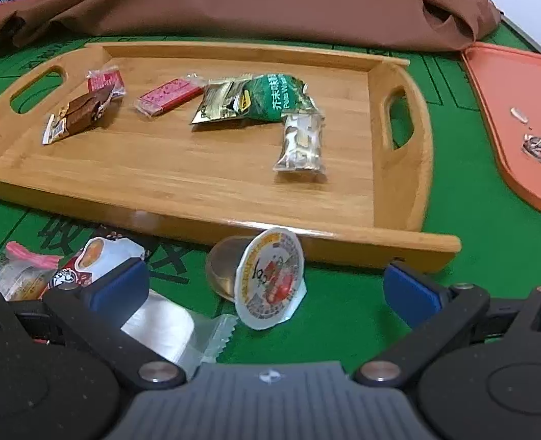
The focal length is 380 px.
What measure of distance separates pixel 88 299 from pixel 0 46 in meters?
0.70

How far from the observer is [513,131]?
11.93 inches

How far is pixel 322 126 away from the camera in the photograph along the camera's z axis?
28.8 centimetres

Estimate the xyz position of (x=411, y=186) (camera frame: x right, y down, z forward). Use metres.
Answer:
(0.080, -0.018, 0.208)

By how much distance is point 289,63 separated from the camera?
373mm

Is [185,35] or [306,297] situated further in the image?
[185,35]

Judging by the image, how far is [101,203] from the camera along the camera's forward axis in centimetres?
20.3

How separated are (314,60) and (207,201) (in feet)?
0.72

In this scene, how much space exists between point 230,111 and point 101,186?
0.11 m

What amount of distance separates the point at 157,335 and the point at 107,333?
0.279 feet

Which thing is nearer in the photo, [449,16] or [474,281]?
[474,281]

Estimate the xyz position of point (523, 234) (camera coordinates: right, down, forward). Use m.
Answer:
(0.172, 0.016, 0.218)

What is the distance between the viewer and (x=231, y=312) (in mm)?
187

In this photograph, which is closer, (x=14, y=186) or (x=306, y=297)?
(x=306, y=297)

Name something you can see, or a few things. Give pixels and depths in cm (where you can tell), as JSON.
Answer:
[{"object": "green packet", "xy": [270, 99], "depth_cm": 28.4}, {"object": "clear wrapper", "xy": [173, 327]}, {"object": "jelly cup", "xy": [260, 275], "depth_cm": 15.8}]

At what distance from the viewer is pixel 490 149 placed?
287 millimetres

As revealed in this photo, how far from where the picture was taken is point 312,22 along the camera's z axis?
44.3 centimetres

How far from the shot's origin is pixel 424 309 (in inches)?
4.02
